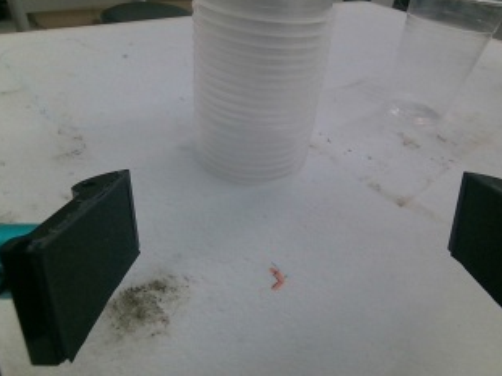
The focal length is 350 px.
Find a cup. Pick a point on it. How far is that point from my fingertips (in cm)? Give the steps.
Where the fingertips would meet: pixel (293, 201), depth ~ 11.2 cm
Cup: pixel (454, 16), depth ~ 22.6 cm
Forward = object depth - fingertip depth = 22.6 - 11.2 = 11.4 cm
Right of the fingertips ~ 11.6 cm
Down from the fingertips ~ -11.4 cm
Distance = sqrt(forward**2 + right**2 + down**2) = sqrt(11.4**2 + 11.6**2 + (-11.4)**2) = 19.9 cm
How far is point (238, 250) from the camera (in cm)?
15.6
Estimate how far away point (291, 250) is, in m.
0.16
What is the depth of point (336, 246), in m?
0.17
